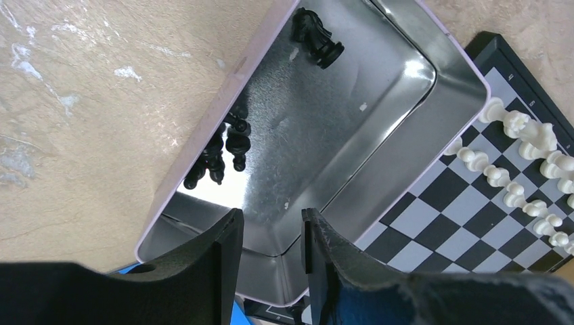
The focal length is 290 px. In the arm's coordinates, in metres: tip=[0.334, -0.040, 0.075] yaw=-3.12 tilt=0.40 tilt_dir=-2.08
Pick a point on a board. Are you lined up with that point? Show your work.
Board: at (449, 230)
Going straight down, the gripper lands at: (261, 161)
Error right in the picture ~ 0.156 m
Error up in the picture ~ -0.074 m
Picture right, in the arm's axes = (cos(yaw), sin(yaw)) = (cos(-3.12), sin(-3.12)) = (-1.000, -0.022)
Picture up, in the arm's axes = (-sin(yaw), cos(yaw)) = (0.022, -1.000)
Move = error right * picture right + error up * picture up = 0.156 * (-1.000, -0.022) + (-0.074) * (0.022, -1.000) = (-0.158, 0.071) m
Goal = tip + move = (0.334, -0.040) + (-0.158, 0.071) = (0.176, 0.031) m
Distance to move = sqrt((-0.158)**2 + 0.071**2) = 0.173 m
Lined up (within 0.02 m)? 0.173 >= 0.02, so no
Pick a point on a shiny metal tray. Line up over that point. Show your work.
Shiny metal tray: at (355, 122)
Going straight down, the gripper lands at: (261, 161)
Error right in the picture ~ 0.066 m
Error up in the picture ~ 0.025 m
Picture right, in the arm's axes = (cos(yaw), sin(yaw)) = (cos(-3.12), sin(-3.12)) = (-1.000, -0.022)
Picture up, in the arm's axes = (-sin(yaw), cos(yaw)) = (0.022, -1.000)
Move = error right * picture right + error up * picture up = 0.066 * (-1.000, -0.022) + 0.025 * (0.022, -1.000) = (-0.065, -0.026) m
Goal = tip + move = (0.334, -0.040) + (-0.065, -0.026) = (0.269, -0.066) m
Distance to move = sqrt((-0.065)**2 + (-0.026)**2) = 0.070 m
Lined up before moving (within 0.02 m)? 0.070 >= 0.02, so no
